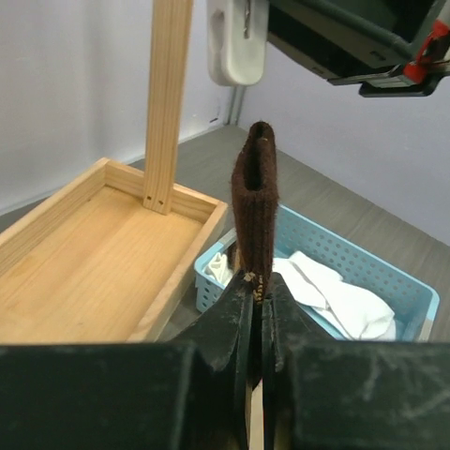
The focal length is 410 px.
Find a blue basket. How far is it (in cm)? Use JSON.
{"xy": [366, 271], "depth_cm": 62.3}
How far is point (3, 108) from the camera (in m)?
0.557
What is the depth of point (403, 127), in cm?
81.2
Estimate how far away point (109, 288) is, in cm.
55.0
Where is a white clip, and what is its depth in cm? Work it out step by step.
Location: (236, 67)
Edge pixels: (208, 42), (265, 42)
Apparent size = 265 - 208 = 57 px
Physical size ≈ 1.8 cm
Depth = focal length * physical size / apparent size = 410 * 1.8 / 57 = 12.9 cm
